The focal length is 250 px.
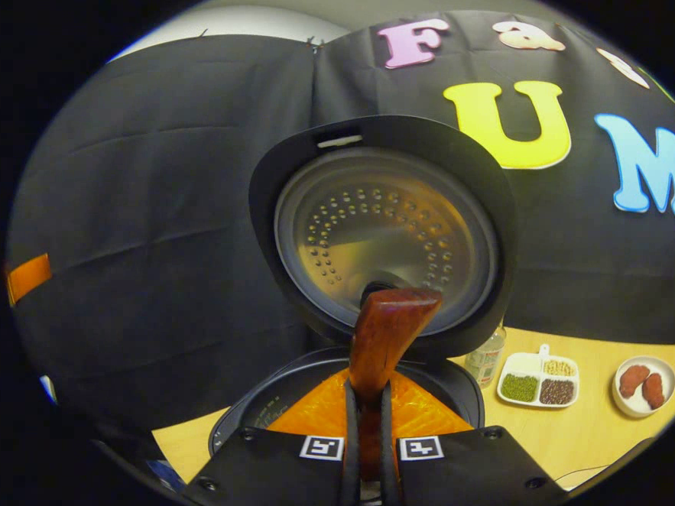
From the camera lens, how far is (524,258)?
1.644ft

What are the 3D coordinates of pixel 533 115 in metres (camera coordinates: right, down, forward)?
(0.506, -0.445, 0.394)

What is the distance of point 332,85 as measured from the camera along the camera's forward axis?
0.79 meters

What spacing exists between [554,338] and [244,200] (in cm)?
103.0

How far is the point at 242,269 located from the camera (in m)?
0.79

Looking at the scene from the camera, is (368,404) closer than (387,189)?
Yes

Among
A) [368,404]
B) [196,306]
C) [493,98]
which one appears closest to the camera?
[368,404]

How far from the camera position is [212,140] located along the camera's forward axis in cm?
68.5

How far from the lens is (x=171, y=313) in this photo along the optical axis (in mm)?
608

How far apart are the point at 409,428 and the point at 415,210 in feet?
0.49

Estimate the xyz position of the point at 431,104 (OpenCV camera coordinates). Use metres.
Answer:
(0.266, -0.531, 0.585)

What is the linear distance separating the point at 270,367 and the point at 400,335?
90.9cm

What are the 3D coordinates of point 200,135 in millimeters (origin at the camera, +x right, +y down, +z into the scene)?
(-487, -458, 651)

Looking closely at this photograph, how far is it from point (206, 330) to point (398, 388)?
2.519ft

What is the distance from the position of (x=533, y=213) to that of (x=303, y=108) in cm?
96.8

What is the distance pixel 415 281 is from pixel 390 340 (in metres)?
0.12

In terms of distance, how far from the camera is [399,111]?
65.6cm

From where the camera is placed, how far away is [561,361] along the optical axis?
0.28m

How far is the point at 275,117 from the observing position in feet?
2.75

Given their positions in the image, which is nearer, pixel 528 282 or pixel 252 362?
pixel 528 282

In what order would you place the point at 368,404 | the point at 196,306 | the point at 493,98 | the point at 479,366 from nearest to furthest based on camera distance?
the point at 368,404 < the point at 479,366 < the point at 493,98 < the point at 196,306

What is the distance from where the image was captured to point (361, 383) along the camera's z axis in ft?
0.33
